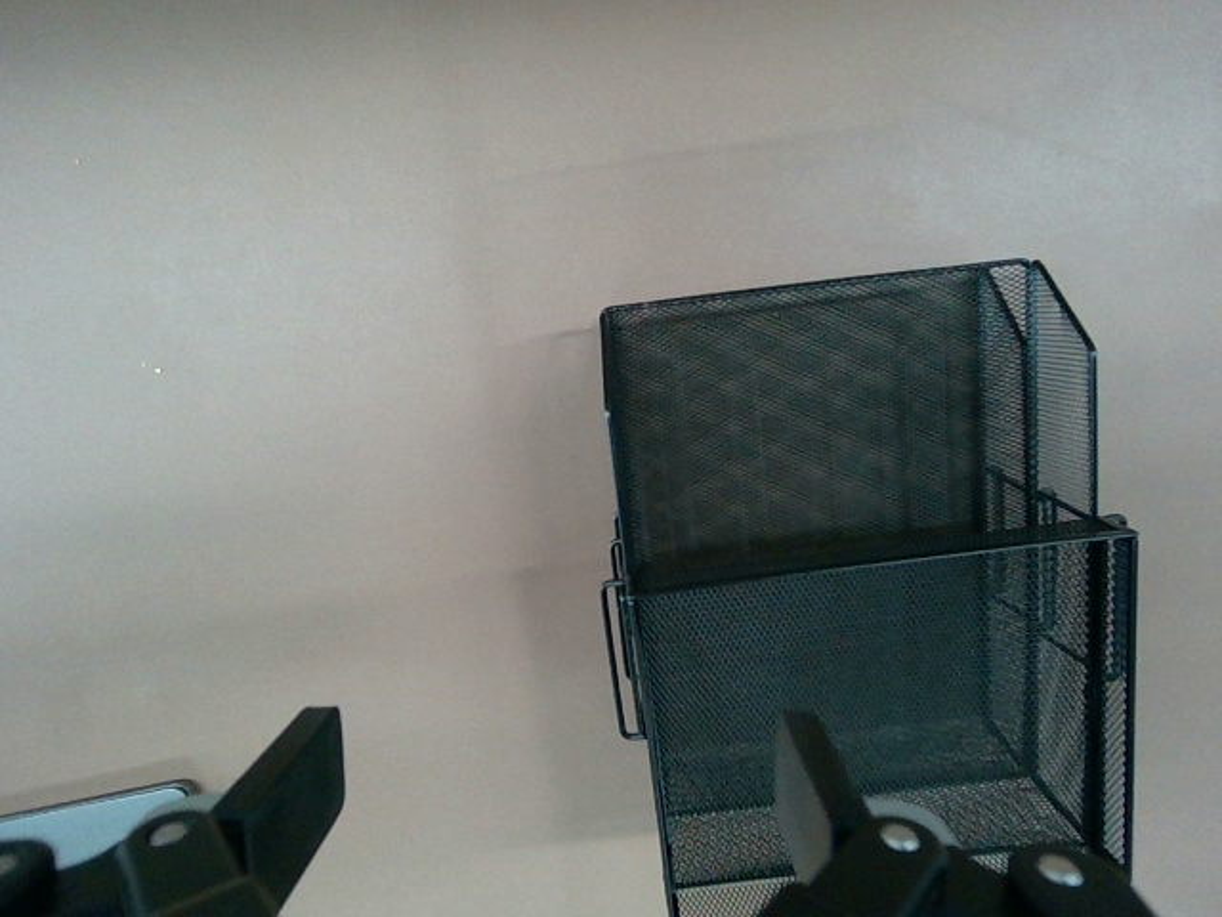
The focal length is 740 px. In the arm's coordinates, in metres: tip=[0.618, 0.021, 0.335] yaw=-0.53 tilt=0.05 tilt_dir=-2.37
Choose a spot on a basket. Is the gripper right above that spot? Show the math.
Basket: pixel (825, 514)
Where the gripper would land: (600, 469)
Gap right in the image ≈ 0.151 m
Gap up in the image ≈ -0.032 m
Image right, in the arm's axes = (cos(yaw), sin(yaw)) = (cos(-0.53), sin(-0.53)) = (0.863, -0.506)
Image up, in the arm's axes = (-sin(yaw), cos(yaw)) = (0.506, 0.863)
Move = gap right × image right + gap up × image up = 0.151 × (0.863, -0.506) + (-0.032) × (0.506, 0.863) = (0.114, -0.104) m
New position = tip + move = (0.618, 0.021) + (0.114, -0.104) = (0.732, -0.083) m
Length of the move = √(0.114² + (-0.104)²) = 0.154 m
Lined up (within 0.02 m)? 0.154 ≥ 0.02, so no
